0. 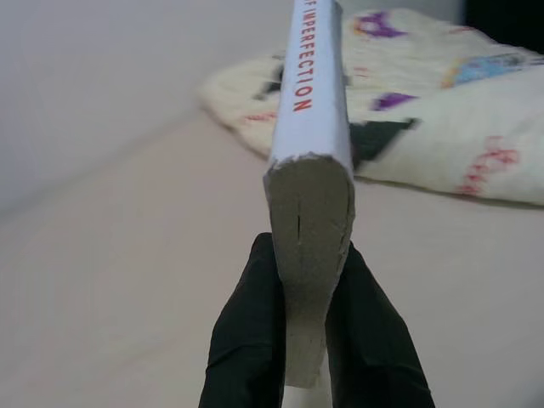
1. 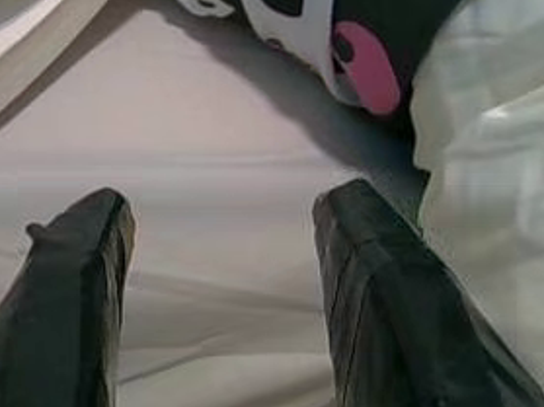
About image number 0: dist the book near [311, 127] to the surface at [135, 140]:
912 mm
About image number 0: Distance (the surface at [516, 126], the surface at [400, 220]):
185 mm
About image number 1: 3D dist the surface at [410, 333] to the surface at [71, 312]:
31 mm
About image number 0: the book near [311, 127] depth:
67 mm
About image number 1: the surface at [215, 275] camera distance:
273 mm
